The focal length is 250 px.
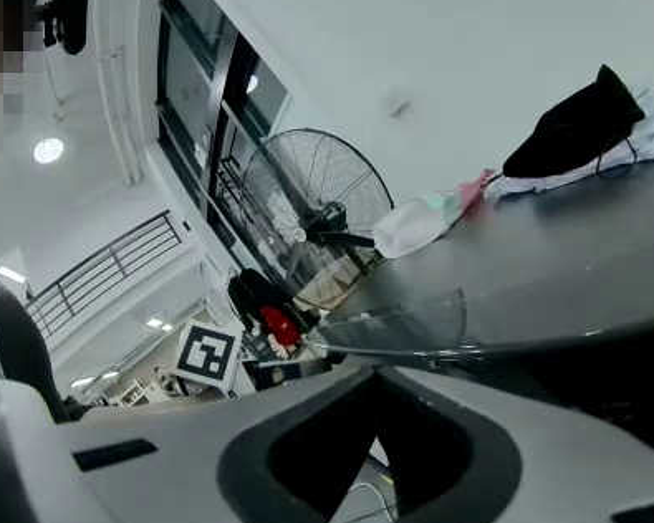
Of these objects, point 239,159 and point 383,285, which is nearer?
point 383,285

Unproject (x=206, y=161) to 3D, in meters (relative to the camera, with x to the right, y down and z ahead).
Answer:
(-1.512, -1.197, 2.883)

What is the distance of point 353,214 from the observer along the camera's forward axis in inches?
38.98

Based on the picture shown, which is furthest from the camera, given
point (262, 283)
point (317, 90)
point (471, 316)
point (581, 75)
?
point (262, 283)

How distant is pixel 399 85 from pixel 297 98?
22.05 inches

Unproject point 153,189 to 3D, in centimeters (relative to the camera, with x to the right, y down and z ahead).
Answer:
(-382.6, -149.7, 496.2)

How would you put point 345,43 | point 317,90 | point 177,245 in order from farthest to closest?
point 177,245, point 317,90, point 345,43

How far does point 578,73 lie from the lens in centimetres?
34.4

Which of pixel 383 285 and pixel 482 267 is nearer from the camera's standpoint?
pixel 482 267

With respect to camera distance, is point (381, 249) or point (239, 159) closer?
point (381, 249)

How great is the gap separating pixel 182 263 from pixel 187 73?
11.719 ft

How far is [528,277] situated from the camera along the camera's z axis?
0.134m

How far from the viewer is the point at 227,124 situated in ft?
7.526

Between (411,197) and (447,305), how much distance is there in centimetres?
88.2

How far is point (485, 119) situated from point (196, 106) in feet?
11.308

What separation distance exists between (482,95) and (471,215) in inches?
21.42

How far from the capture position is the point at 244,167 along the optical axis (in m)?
2.672

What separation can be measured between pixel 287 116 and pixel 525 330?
2.043 meters

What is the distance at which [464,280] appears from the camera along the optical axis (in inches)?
8.00

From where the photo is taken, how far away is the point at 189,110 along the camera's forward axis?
300.0cm

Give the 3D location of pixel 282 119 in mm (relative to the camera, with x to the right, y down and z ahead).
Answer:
(-380, -1095, 1813)

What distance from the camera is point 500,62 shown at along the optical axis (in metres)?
0.481

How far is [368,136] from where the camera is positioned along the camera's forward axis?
967mm
